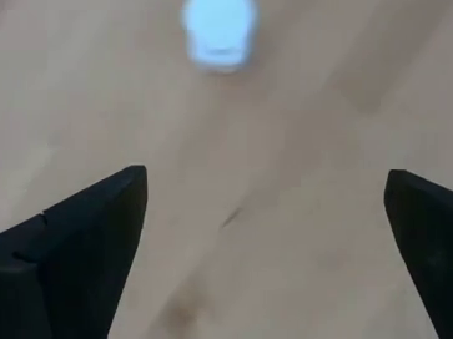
Prompt: Vertically, in the gripper's view, how far is the bottle from the jaws' center line?
Response: 1.0 inches up.

Prompt: How much does the wrist need to advance for the fingertips to be even with the bottle?
Response: Roughly 5.6 inches.

Prompt: Is the bottle located on the left relative to the gripper in this image? (yes/no)
Response: Yes.

